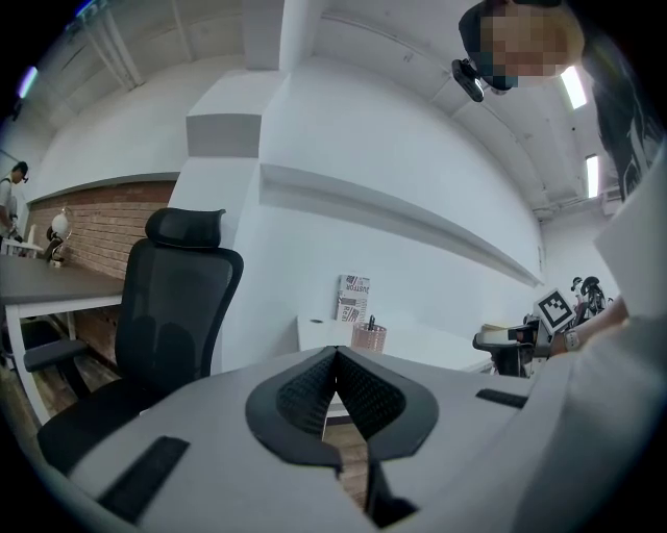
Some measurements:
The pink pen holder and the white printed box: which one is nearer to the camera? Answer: the pink pen holder
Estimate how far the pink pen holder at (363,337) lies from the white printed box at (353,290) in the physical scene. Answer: 20.2 in
